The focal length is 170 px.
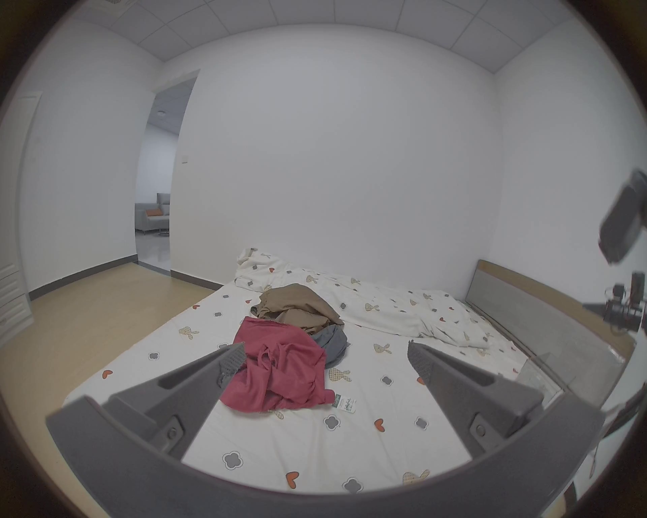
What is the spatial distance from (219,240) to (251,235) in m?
0.354

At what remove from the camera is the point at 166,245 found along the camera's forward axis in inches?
100.00

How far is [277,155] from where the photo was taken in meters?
1.224

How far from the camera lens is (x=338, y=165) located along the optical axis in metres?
1.203

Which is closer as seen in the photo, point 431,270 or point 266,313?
point 266,313

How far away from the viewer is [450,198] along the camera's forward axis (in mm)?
1181

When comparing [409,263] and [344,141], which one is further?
[409,263]

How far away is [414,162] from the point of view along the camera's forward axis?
114.0cm

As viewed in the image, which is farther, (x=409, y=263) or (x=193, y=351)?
(x=409, y=263)

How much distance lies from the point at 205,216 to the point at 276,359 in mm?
1542

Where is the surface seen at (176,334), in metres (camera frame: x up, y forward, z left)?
(-0.296, 0.537, 0.591)

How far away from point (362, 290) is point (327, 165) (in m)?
0.947

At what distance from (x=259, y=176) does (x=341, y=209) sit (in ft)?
2.351

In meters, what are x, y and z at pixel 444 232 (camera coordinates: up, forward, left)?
(0.223, 1.251, -0.995)

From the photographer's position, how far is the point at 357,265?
1.359m

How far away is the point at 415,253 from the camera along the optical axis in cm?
130.3

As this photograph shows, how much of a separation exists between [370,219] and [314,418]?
1225 mm

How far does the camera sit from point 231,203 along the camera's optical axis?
4.440ft

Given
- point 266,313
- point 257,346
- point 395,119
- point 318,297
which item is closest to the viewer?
point 257,346

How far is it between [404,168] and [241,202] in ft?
4.366

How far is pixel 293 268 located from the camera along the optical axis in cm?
122.6

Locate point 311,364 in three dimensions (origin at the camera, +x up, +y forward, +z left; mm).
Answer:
(-312, 478, 37)

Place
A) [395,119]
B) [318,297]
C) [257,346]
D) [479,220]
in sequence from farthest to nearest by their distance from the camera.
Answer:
[479,220] > [395,119] > [318,297] > [257,346]
